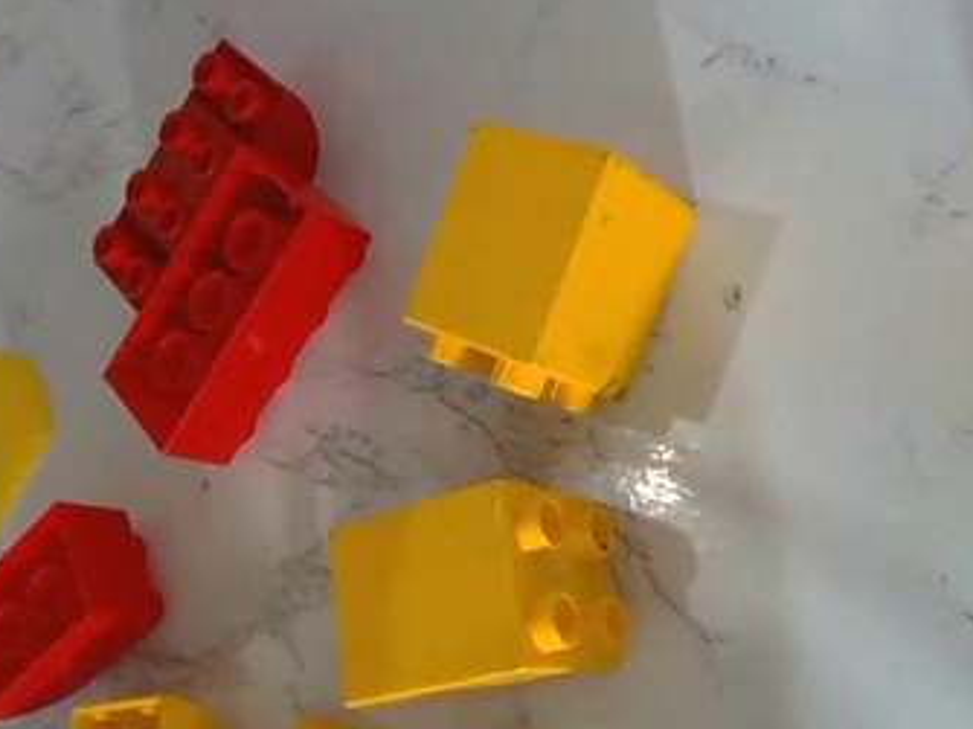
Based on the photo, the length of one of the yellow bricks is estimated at 5 centimetres.
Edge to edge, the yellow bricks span 3 centimetres.
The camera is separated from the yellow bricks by 19 centimetres.
